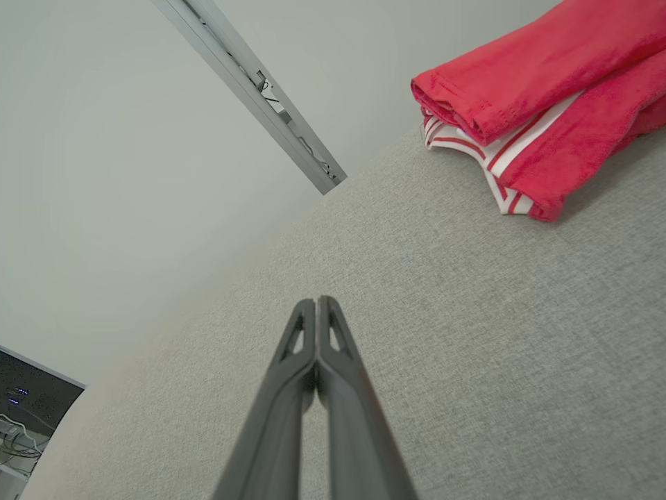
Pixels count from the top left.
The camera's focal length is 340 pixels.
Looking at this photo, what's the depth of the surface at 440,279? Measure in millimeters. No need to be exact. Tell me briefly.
Maybe 216 mm.
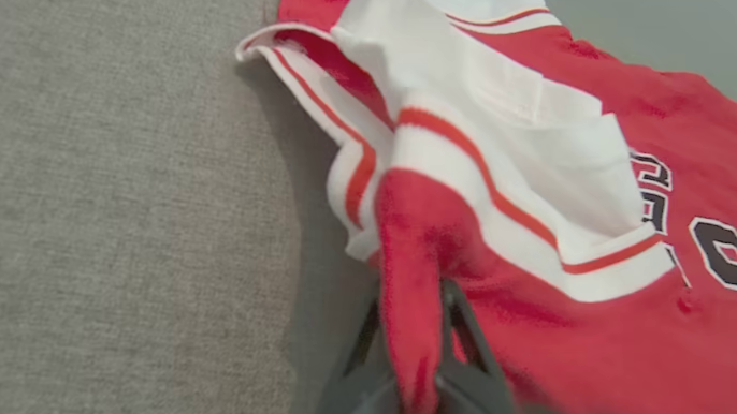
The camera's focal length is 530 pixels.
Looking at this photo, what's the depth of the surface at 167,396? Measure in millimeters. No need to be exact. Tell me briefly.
Maybe 134 mm.
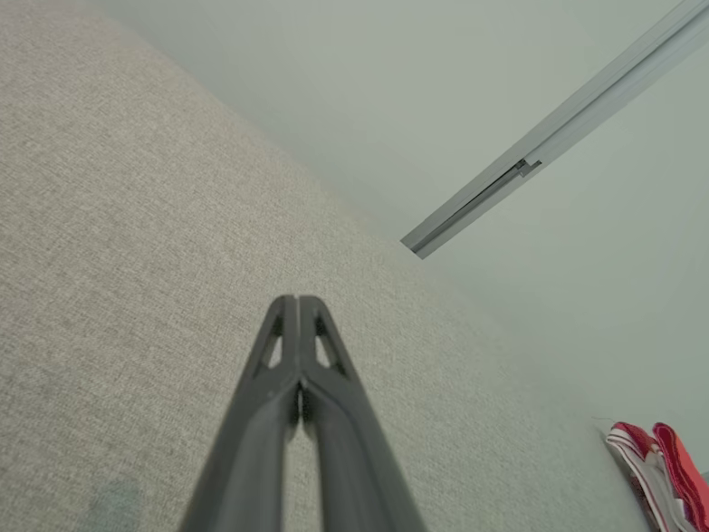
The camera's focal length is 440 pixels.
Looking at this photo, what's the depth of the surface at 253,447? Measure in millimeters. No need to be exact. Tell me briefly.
Maybe 63 mm.
